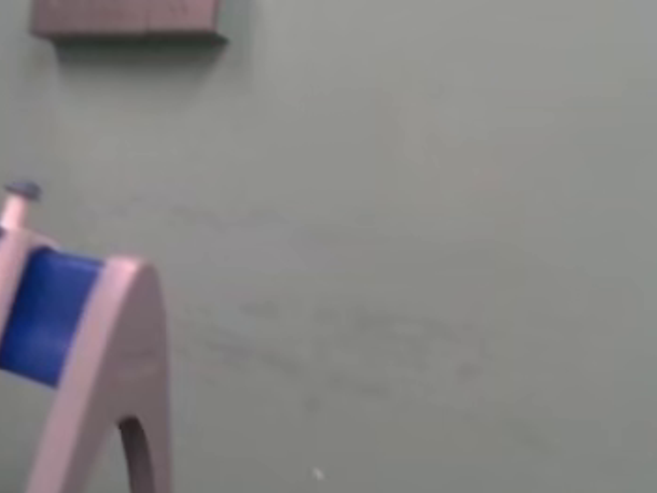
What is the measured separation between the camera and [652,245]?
0.62 metres

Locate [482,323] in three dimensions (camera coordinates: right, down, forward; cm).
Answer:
(13.8, 7.1, 67.5)

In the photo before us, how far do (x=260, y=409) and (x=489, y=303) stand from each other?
0.854ft

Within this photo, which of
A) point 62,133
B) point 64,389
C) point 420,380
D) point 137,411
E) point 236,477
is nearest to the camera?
point 64,389

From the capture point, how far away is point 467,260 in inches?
26.91

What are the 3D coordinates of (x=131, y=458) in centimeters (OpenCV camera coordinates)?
(-10.7, 11.5, 38.7)

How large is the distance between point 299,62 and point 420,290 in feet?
0.86

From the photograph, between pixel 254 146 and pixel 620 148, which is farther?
pixel 254 146

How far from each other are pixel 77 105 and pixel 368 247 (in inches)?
16.02

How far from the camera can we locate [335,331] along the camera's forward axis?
730 mm

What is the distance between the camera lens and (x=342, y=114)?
0.74 m

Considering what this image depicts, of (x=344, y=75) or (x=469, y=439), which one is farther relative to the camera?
(x=344, y=75)

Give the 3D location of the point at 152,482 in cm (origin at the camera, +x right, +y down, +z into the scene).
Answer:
(-9.6, 12.8, 38.6)

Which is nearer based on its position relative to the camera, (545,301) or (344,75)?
(545,301)

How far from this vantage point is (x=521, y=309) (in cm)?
66.3

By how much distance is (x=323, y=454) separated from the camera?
0.73 m

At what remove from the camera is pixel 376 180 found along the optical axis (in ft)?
2.37

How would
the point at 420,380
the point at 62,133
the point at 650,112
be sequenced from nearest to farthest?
the point at 650,112 → the point at 420,380 → the point at 62,133

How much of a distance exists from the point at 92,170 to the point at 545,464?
1.919 ft

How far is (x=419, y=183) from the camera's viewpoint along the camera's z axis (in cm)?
70.4

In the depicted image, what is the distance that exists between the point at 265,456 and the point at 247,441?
1.02 inches

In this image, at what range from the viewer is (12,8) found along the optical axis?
91.8cm

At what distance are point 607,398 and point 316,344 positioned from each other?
0.27 m
